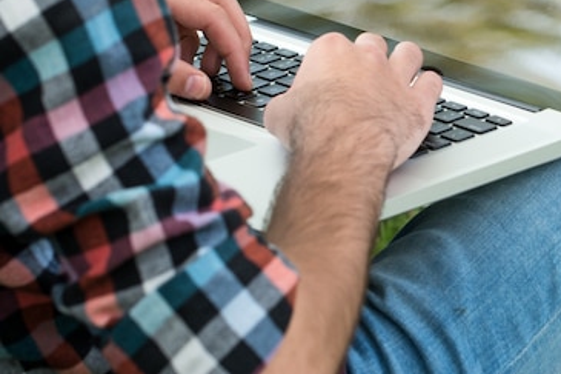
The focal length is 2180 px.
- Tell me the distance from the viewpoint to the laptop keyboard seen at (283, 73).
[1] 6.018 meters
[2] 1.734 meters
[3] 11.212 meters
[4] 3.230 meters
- 2
